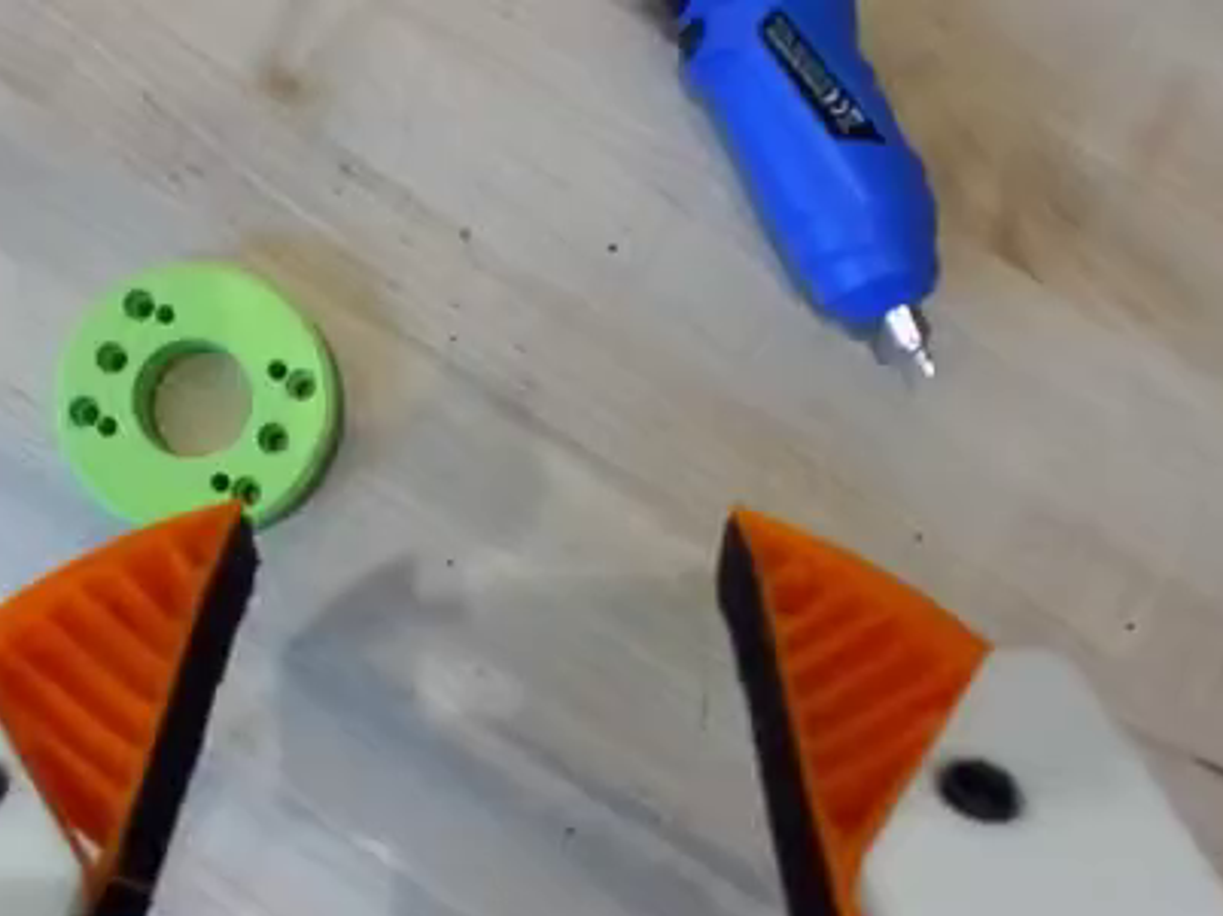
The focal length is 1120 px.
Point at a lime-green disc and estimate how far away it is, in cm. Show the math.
Pixel: (196, 305)
Opposite edges: (59, 389), (339, 396)
Span in the image = sqrt((339 - 59)^2 + (396 - 389)^2) = 280 px
Actual span: about 8.9 cm
Distance = focal length * actual span / span in the image = 1120 * 8.9 / 280 = 35.6 cm
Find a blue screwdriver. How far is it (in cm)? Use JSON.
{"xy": [777, 65], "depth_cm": 33.9}
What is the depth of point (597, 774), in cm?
36.8
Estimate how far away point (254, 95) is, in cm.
37.9
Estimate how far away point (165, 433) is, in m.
0.368
